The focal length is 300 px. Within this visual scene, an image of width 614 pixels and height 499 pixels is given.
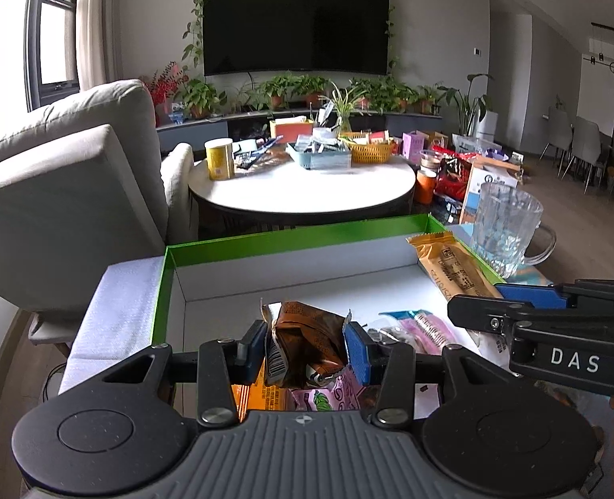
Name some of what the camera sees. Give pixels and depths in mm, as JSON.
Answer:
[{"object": "pink wrapper", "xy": [324, 398], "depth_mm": 169}, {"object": "crumpled brown snack bag", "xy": [304, 342], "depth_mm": 135}, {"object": "orange pack", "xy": [264, 394], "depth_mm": 170}, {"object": "green-rimmed box", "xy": [296, 240], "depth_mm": 285}]

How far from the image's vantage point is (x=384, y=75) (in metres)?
2.37

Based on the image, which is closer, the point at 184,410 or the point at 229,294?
the point at 184,410

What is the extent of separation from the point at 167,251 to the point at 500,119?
4451mm

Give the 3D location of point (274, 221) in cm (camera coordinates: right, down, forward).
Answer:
(-7.5, -6.5, 68.7)

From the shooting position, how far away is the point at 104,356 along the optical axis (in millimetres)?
222

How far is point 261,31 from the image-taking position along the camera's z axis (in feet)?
6.28

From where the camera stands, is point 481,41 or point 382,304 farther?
point 481,41

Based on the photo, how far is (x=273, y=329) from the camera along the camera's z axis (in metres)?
0.14

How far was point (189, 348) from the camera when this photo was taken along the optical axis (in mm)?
242

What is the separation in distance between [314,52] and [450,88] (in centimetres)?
150.5

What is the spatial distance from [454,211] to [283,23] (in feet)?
6.88

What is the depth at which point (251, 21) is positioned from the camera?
6.037 feet

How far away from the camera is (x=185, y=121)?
80.80 inches

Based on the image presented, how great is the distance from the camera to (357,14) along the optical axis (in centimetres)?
198.5

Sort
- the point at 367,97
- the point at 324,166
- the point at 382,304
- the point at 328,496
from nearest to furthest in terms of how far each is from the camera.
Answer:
the point at 328,496 → the point at 382,304 → the point at 324,166 → the point at 367,97

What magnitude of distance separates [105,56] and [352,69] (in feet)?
6.67

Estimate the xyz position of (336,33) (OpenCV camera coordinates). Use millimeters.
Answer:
(251, -1826, 2058)
